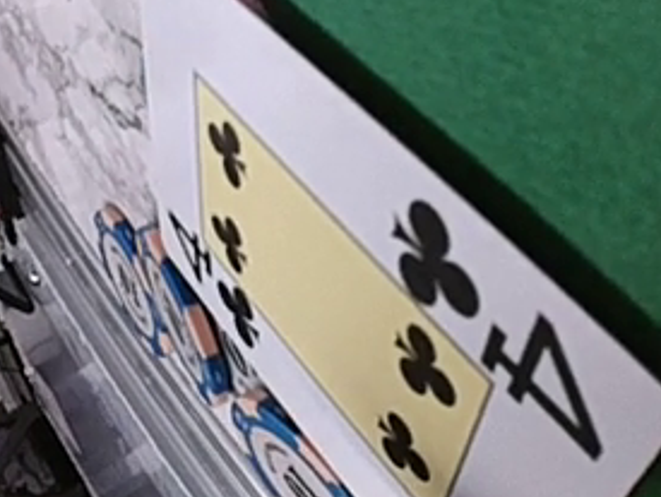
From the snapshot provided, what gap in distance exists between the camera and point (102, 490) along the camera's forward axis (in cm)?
63.8

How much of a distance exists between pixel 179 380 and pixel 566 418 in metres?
0.152

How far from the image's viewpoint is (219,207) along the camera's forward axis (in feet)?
0.375

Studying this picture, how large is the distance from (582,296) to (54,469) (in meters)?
2.999

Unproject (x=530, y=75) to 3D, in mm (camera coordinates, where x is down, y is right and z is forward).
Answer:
(-13, 15, 59)

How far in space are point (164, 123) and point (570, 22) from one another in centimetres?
7.8

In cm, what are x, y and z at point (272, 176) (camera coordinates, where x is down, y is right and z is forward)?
(-0.8, -0.7, 9.6)

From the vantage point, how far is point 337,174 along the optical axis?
0.273 feet

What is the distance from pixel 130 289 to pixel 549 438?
14.6 cm

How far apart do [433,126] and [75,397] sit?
450 mm

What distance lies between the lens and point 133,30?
5.27 inches

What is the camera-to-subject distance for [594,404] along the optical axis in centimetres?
6.3

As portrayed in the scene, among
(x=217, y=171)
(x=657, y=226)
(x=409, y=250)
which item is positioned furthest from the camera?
(x=217, y=171)

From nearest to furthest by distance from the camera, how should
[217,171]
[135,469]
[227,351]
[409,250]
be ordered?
[409,250] → [217,171] → [227,351] → [135,469]

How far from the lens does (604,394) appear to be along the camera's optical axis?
0.061m

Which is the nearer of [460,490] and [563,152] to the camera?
[563,152]

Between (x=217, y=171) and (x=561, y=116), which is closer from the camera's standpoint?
(x=561, y=116)

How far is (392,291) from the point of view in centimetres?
8.2

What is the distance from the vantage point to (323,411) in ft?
0.369

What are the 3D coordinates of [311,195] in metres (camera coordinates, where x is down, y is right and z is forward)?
(-0.006, -0.002, 0.089)

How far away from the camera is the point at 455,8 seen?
0.206 ft

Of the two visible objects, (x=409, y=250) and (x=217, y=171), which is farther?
(x=217, y=171)

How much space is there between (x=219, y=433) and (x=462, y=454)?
0.117 m
